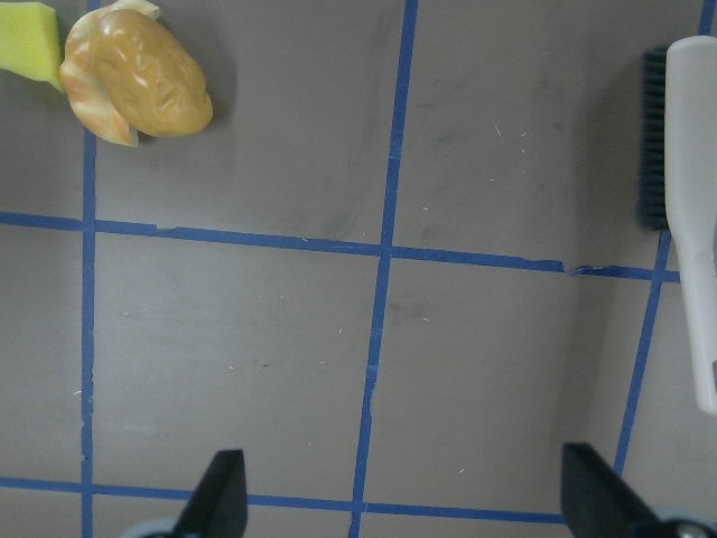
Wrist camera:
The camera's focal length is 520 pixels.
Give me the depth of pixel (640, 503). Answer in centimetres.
Approx. 11.3 centimetres.

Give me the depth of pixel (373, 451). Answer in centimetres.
Approx. 46.9 centimetres.

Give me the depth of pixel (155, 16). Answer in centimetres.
Approx. 39.6 centimetres.

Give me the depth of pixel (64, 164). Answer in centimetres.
Approx. 41.7 centimetres.

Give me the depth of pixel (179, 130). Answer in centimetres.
Approx. 37.5 centimetres.

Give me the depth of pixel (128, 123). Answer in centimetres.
Approx. 38.7 centimetres.

